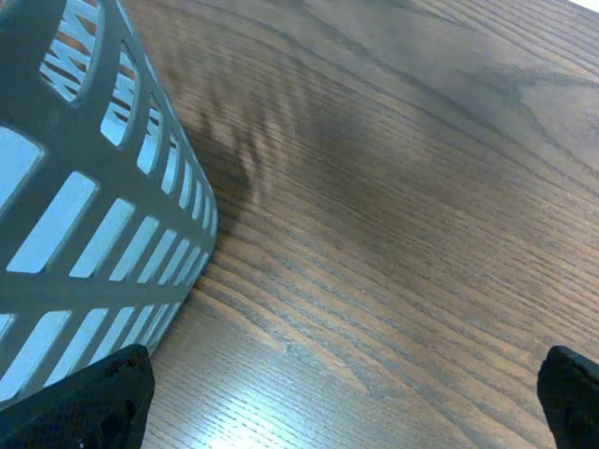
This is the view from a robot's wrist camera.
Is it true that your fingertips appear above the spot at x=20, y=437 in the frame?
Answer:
yes
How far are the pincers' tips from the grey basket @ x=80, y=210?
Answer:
about 7 centimeters
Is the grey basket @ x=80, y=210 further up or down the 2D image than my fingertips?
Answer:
up
